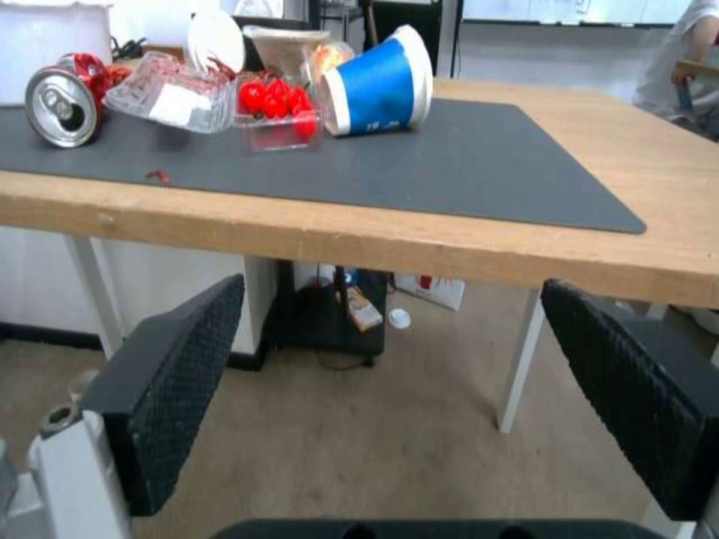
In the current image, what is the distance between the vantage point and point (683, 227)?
27.5 centimetres

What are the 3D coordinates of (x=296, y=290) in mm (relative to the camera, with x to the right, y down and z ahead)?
(-230, 50, 1318)

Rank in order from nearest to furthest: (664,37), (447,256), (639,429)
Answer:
(639,429)
(447,256)
(664,37)

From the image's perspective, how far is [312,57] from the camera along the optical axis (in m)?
0.561

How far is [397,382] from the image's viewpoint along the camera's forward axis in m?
1.206

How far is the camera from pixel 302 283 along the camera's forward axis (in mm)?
1316

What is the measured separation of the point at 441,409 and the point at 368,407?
0.228 meters

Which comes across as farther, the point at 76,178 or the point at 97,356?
the point at 97,356

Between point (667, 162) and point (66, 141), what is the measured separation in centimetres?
63.2

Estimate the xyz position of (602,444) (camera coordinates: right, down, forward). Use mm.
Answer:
(715, 383, 1067)

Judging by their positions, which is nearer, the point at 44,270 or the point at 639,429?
the point at 639,429

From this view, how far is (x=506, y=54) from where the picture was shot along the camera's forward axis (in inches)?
103.85

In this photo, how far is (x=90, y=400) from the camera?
0.065 metres

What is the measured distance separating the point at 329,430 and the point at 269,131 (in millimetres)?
835

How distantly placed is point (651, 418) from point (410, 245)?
0.584ft

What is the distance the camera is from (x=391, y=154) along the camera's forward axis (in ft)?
1.255

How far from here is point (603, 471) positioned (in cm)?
100.1

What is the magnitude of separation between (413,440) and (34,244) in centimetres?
123.3

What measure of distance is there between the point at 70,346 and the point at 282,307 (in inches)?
29.44

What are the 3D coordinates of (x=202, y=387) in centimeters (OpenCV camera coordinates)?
(-3.9, 2.1, 8.9)

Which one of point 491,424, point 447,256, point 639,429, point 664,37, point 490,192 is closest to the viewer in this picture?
point 639,429

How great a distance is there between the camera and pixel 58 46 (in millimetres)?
444

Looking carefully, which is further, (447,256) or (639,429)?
(447,256)
